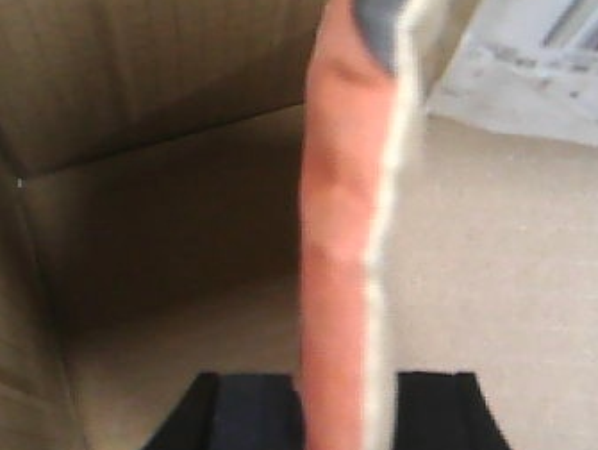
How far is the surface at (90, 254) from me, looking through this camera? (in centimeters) From the lens, the surface at (90, 254) is about 34.3 centimeters away.
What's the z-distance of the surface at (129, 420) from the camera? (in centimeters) The camera is separated from the surface at (129, 420) by 33.3 centimeters.
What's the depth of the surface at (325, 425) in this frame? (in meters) The z-distance from the camera to the surface at (325, 425) is 0.083 meters.
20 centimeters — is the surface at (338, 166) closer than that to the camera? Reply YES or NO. YES
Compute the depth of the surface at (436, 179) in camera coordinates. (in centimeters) From the lens, the surface at (436, 179) is about 24.1 centimeters away.
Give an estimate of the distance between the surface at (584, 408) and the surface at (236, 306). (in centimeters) As the crow flies, the surface at (584, 408) to the surface at (236, 306) is 13.6 centimeters.
